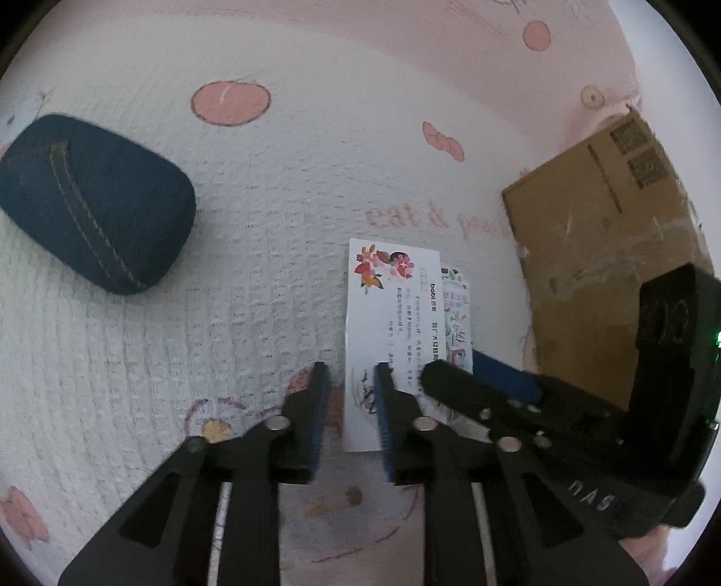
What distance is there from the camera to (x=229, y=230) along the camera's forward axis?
4.87 inches

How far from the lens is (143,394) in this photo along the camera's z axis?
3.53 inches

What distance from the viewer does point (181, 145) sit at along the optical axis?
0.116 metres

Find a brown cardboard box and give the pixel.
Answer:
[604, 252]

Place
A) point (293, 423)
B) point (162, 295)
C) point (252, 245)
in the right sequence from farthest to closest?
point (252, 245) → point (162, 295) → point (293, 423)

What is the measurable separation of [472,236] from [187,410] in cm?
22.9

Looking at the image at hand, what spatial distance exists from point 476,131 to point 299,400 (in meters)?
0.345

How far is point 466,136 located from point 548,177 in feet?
0.347

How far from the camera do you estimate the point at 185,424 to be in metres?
0.096

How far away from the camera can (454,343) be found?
6.35 inches

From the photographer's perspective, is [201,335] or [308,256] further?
[308,256]

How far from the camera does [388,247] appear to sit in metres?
0.159

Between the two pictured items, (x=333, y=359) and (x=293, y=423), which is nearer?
(x=293, y=423)

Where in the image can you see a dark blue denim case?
(90, 203)

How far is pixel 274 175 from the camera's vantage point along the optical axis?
14.1cm

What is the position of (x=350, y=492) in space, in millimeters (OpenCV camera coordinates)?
(-3, 103, 122)

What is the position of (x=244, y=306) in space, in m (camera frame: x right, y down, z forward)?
(-0.052, 0.003, 0.121)

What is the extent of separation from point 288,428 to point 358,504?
8.7 centimetres

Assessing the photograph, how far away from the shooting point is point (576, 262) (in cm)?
18.3
